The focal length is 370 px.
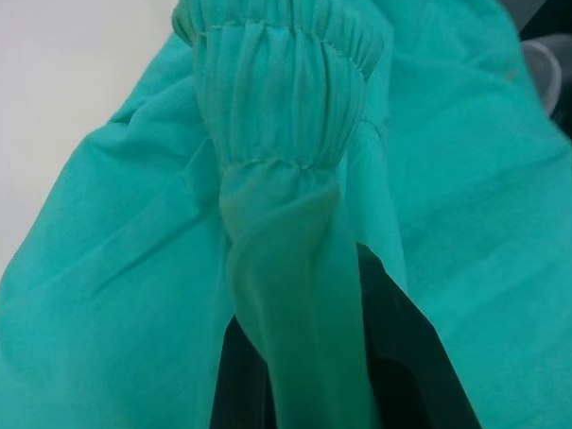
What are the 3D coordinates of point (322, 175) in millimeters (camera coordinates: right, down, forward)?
(7, -7, 69)

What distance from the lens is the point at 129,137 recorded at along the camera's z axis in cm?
12.5

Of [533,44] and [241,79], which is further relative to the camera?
[533,44]

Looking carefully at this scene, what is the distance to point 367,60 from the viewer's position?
0.080 m

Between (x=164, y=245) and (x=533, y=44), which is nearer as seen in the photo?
(x=164, y=245)

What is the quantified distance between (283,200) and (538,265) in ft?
0.311

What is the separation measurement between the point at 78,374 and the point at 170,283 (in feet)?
0.124

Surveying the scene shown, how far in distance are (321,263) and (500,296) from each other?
76mm

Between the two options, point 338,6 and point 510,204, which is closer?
point 338,6

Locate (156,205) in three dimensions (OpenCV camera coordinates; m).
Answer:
(-0.041, -0.003, 0.120)

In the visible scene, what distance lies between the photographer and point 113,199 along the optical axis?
12.3 centimetres

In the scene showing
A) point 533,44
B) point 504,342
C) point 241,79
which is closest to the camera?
point 241,79

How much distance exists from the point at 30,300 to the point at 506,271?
0.490ft

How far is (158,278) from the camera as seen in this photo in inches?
4.52

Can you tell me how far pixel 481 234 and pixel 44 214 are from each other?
0.142 meters

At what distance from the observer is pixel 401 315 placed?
6.4cm

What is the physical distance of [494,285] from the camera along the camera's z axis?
0.111 metres

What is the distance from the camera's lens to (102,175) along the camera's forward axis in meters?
0.124

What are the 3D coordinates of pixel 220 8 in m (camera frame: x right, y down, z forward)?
(-0.012, -0.039, 0.070)

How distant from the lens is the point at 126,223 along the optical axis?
12.1 cm

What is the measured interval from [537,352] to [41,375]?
5.75 inches

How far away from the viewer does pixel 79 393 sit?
0.355 feet

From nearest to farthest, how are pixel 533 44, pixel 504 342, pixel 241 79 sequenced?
pixel 241 79
pixel 504 342
pixel 533 44
